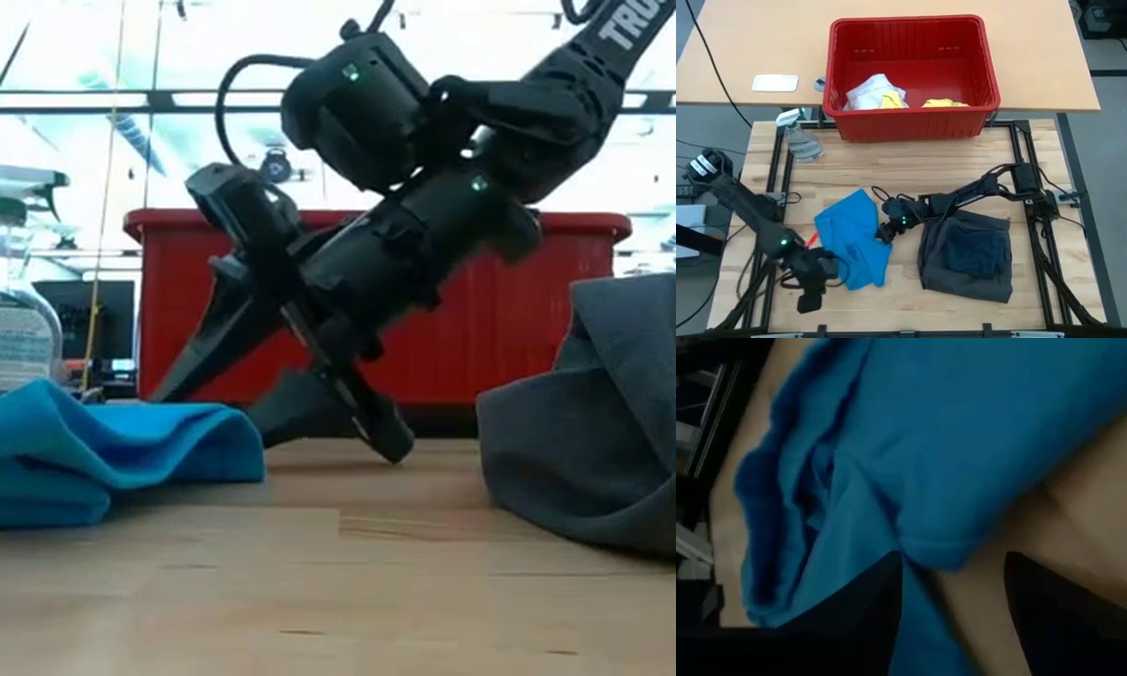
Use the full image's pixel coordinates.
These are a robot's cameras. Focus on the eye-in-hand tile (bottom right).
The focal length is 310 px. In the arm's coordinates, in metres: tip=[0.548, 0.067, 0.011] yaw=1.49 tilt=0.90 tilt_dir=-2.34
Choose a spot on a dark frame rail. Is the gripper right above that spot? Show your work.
Dark frame rail: pixel (694, 361)
Spot straight below the gripper: (958, 560)
Offset right in the image ~ -0.286 m
Offset up in the image ~ 0.193 m
Image right, in the arm's axes = (cos(yaw), sin(yaw)) = (cos(1.49), sin(1.49)) = (0.081, 0.997)
Image up, in the arm's axes = (-sin(yaw), cos(yaw)) = (-0.997, 0.081)
Move = offset right * image right + offset up * image up = -0.286 * (0.081, 0.997) + 0.193 * (-0.997, 0.081) = (-0.216, -0.270) m
Goal = tip + move = (0.548, 0.067) + (-0.216, -0.270) = (0.332, -0.203) m
Length of the move = sqrt((-0.216)**2 + (-0.270)**2) = 0.346 m
Lined up (within 0.02 m)? 0.346 >= 0.02, so no
